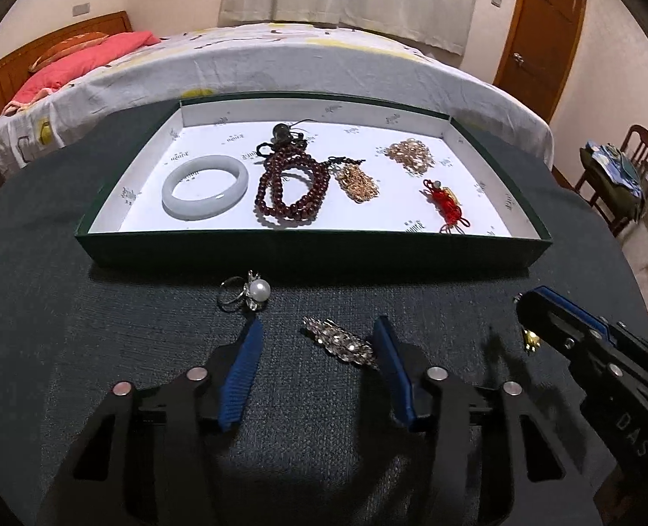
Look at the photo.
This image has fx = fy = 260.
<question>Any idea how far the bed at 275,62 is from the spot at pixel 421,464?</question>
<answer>556mm</answer>
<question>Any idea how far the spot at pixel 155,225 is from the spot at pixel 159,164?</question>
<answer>86mm</answer>
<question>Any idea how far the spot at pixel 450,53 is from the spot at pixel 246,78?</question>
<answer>1820mm</answer>
